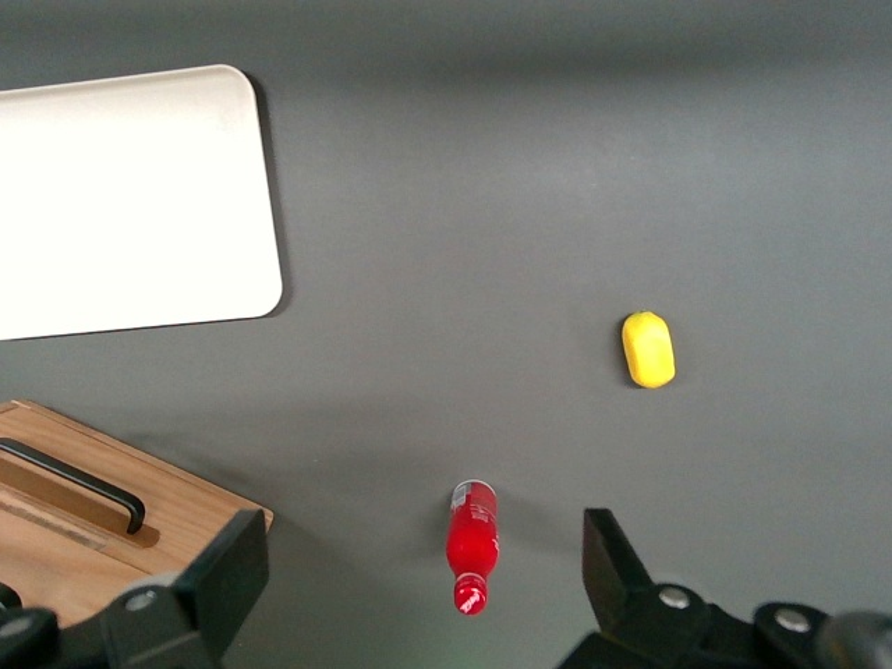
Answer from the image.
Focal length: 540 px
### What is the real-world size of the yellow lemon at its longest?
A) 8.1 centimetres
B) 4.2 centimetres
A

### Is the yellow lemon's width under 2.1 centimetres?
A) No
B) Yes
A

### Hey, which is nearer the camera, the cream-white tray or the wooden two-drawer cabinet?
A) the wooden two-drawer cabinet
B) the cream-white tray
A

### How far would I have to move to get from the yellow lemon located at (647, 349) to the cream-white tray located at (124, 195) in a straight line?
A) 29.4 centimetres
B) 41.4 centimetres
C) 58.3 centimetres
C

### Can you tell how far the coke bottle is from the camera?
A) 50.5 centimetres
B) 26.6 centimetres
A

